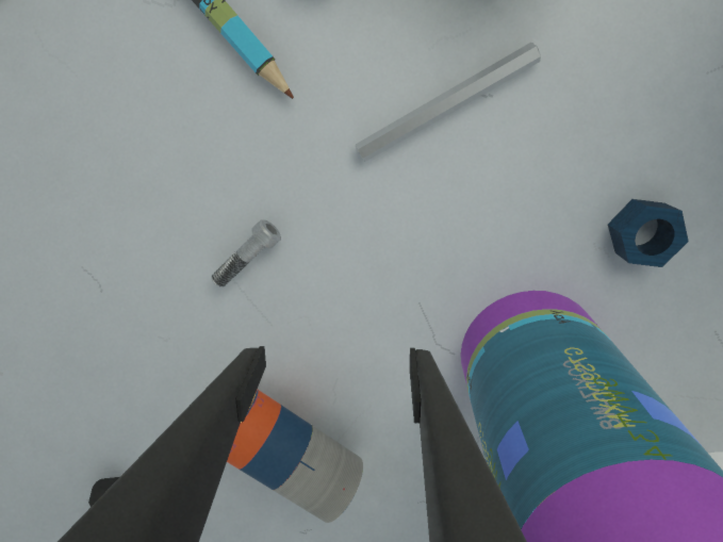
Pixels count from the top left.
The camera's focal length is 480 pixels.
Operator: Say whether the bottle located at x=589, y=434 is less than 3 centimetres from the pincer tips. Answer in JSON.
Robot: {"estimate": false}
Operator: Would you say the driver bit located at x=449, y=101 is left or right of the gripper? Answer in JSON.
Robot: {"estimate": "right"}
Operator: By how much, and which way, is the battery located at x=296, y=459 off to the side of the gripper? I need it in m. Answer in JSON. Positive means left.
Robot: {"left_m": 0.02}
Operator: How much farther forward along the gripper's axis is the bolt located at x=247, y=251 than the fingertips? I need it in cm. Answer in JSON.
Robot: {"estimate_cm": 5}
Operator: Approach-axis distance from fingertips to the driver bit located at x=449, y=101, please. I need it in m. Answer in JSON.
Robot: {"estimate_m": 0.05}
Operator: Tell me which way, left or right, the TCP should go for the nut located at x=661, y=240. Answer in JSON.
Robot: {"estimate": "right"}
